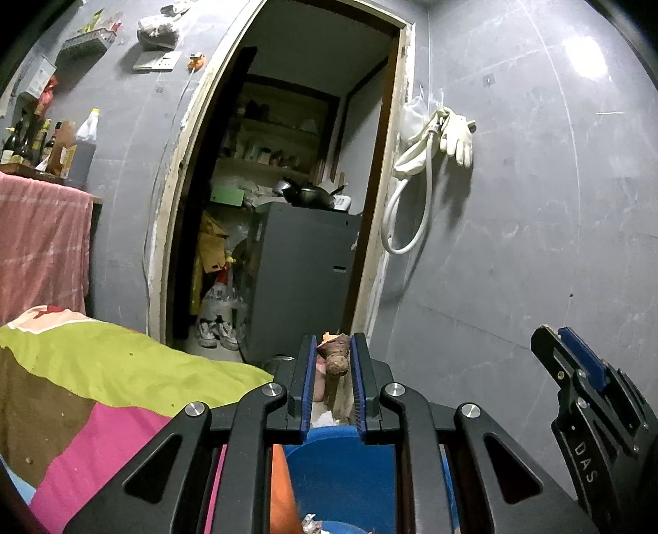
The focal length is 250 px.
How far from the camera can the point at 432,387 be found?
0.677 metres

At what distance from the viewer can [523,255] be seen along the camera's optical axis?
47.0cm

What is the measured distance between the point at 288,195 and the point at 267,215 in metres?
0.326

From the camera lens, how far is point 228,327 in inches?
56.18

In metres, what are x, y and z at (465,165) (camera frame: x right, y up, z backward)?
(0.389, 0.320, -0.600)

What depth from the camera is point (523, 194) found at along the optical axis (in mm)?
468

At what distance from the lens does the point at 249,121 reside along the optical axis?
5.572 feet

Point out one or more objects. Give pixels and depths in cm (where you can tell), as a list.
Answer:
- multicoloured cloth (95,382)
- dark cabinet (304,271): 115.9 cm
- blue basin (341,481): 34.7 cm

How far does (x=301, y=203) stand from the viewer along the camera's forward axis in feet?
4.299

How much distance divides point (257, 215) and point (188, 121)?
0.771 m

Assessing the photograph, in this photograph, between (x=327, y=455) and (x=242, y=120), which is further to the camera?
(x=242, y=120)

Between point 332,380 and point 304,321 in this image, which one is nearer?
point 332,380

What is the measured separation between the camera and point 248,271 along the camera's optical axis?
128.3 centimetres

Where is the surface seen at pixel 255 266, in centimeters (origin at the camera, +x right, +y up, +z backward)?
(-34.7, 4.9, -113.9)

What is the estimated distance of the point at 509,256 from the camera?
0.509 meters

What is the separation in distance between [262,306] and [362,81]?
1.817 meters

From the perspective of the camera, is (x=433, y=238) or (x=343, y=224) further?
(x=343, y=224)

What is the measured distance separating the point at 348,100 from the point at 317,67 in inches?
16.26
